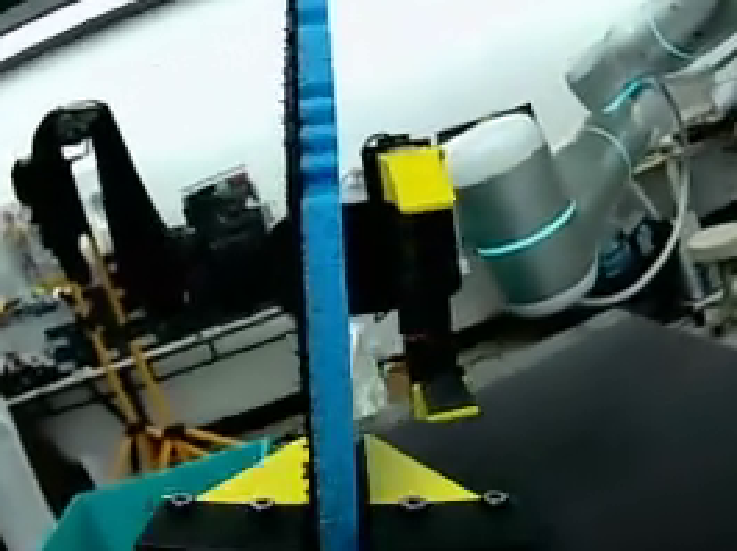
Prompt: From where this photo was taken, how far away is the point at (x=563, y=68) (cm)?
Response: 326.6

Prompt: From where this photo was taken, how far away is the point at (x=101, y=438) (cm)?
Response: 310.4

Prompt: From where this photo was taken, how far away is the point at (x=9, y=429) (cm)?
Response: 240.8

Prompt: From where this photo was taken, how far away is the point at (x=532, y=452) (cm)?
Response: 74.0

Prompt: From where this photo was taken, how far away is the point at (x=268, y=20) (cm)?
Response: 300.7

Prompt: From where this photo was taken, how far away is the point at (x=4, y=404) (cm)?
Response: 246.4

